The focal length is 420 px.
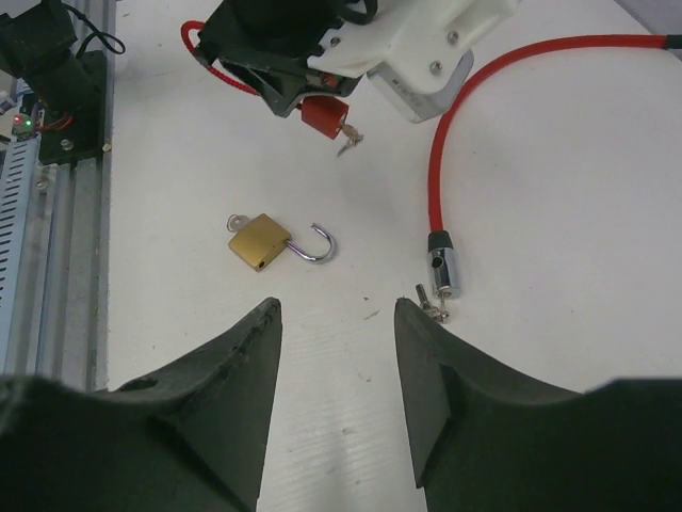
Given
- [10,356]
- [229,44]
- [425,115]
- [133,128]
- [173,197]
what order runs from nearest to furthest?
[425,115], [229,44], [10,356], [173,197], [133,128]

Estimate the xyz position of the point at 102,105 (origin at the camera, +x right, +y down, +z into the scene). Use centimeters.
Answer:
(-30.1, -19.3, 51.6)

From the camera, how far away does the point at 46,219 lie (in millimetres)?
442

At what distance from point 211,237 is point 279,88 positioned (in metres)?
0.18

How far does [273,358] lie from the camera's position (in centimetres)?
12.8

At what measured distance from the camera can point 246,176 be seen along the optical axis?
1.481 feet

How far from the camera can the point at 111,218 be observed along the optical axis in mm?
434

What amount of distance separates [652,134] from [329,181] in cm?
36.1

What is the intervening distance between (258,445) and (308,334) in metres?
0.25

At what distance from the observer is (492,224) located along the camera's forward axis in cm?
40.6

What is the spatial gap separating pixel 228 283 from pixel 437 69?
27.0 cm

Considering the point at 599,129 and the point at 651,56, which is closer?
the point at 599,129

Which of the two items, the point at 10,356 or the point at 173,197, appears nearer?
the point at 10,356

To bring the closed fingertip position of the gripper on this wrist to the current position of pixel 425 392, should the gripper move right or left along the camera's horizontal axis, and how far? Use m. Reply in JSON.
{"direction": "right", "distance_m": 0.021}

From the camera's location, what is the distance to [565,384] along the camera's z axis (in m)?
0.33

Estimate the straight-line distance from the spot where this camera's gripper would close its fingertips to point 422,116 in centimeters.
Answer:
12.1

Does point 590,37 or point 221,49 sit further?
point 590,37

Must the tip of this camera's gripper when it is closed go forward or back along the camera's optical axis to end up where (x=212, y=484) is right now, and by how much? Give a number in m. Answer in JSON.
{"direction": "back", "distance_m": 0.077}

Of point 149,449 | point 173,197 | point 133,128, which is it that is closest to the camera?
point 149,449

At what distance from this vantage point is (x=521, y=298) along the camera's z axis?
1.203 feet

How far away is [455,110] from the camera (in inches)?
18.85

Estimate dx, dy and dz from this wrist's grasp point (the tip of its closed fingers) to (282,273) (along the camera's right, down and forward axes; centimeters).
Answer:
(-5.5, -0.4, 24.1)

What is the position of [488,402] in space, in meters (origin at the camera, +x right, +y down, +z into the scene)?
(0.021, 0.021, 0.059)

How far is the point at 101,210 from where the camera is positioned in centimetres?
44.3

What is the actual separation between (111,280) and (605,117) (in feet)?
1.83

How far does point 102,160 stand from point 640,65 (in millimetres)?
663

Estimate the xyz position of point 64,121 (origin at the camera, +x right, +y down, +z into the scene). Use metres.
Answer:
(-0.338, -0.168, 0.499)
